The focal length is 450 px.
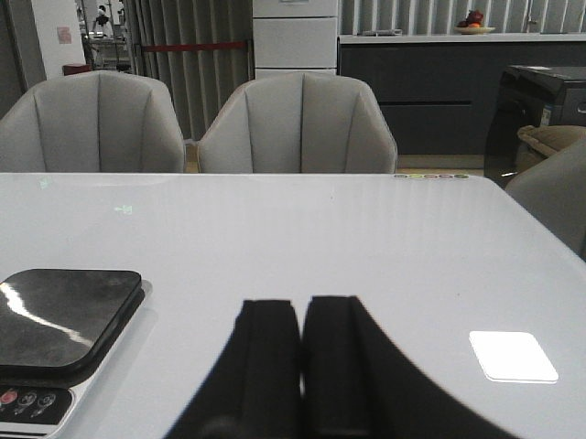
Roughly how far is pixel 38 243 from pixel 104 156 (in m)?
0.64

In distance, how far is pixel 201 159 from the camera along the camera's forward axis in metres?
1.10

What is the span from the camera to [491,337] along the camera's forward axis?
421 millimetres

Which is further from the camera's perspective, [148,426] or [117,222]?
[117,222]

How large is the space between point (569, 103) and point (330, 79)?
3.289ft

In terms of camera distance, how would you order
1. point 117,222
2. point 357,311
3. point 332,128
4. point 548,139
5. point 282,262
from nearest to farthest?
point 357,311 → point 282,262 → point 117,222 → point 332,128 → point 548,139

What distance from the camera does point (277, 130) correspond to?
3.861 feet

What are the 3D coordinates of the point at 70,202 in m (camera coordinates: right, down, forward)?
(-0.369, -0.011, 0.762)

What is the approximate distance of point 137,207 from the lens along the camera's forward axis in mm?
739

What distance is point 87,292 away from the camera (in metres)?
0.43

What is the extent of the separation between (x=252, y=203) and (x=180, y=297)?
0.29m

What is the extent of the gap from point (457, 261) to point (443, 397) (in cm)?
51.7

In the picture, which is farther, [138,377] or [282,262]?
[282,262]

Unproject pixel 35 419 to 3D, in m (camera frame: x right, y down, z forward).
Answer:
(-0.172, 0.142, 0.307)

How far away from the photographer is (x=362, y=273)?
0.53 m

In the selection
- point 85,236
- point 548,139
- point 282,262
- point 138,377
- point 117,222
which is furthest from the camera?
point 548,139

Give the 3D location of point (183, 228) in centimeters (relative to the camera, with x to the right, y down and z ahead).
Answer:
(-15.6, 2.8, 65.9)

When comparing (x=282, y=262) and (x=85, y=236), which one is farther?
(x=85, y=236)

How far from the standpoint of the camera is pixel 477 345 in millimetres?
411

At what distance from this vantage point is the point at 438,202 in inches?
29.18

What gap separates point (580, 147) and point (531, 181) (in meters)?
0.09

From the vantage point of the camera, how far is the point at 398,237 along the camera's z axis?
0.62 meters

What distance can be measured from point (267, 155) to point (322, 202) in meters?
0.46
